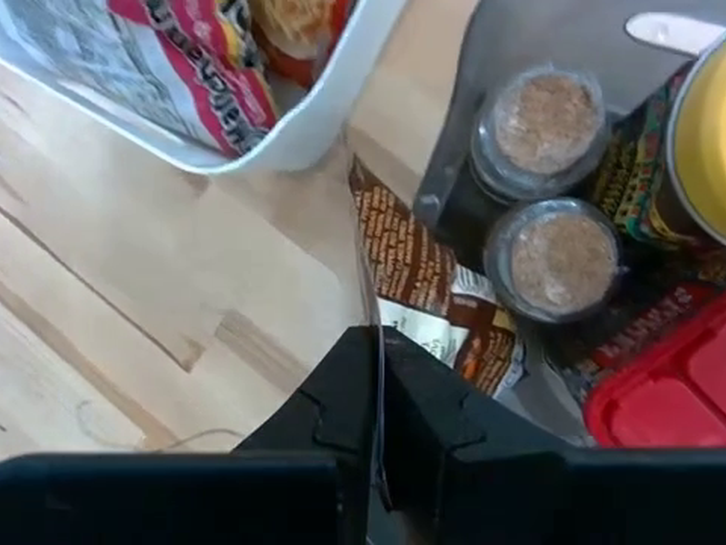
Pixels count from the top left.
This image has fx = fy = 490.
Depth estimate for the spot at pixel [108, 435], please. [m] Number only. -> 0.262
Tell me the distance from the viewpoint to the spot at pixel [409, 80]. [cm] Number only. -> 21.5
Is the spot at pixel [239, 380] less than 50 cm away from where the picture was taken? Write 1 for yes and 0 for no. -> 1
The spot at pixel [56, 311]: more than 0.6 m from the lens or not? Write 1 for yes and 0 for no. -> 0
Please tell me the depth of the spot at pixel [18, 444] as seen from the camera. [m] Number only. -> 0.274
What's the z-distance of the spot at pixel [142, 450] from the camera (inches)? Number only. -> 10.2
